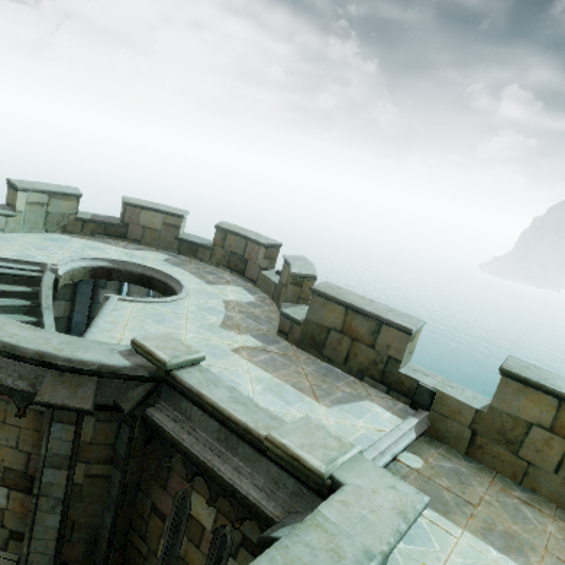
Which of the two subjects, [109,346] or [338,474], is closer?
[338,474]

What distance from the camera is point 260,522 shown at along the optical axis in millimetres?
6851

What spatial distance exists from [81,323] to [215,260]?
5394 millimetres

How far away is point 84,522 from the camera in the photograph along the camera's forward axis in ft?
27.9

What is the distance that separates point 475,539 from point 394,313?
4236mm

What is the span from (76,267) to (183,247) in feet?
14.8

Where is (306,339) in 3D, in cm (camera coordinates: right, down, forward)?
(49, 130, 1057)

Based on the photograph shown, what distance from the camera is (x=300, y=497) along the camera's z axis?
6.45m

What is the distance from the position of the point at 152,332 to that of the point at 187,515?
342 centimetres

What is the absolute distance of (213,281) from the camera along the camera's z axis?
14163mm

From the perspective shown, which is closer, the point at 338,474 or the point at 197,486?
the point at 338,474

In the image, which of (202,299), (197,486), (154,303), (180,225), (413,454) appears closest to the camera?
(197,486)

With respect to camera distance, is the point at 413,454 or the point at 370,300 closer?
the point at 413,454

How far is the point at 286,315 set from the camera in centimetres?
1085

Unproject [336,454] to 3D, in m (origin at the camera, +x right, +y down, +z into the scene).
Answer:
(0.71, 2.33, 6.43)

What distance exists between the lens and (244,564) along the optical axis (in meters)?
7.22

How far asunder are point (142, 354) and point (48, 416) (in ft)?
6.03

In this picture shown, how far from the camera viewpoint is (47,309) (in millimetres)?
10848

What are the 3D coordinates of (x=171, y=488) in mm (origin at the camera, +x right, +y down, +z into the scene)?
(-1983, 3654, 8100)

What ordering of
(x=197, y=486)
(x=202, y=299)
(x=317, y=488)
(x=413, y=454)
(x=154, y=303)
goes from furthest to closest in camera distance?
(x=202, y=299) > (x=154, y=303) > (x=413, y=454) > (x=197, y=486) > (x=317, y=488)

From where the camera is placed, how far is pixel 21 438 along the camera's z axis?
786 cm

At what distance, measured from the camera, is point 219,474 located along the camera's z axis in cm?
698

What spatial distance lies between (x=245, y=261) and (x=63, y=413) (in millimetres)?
8659
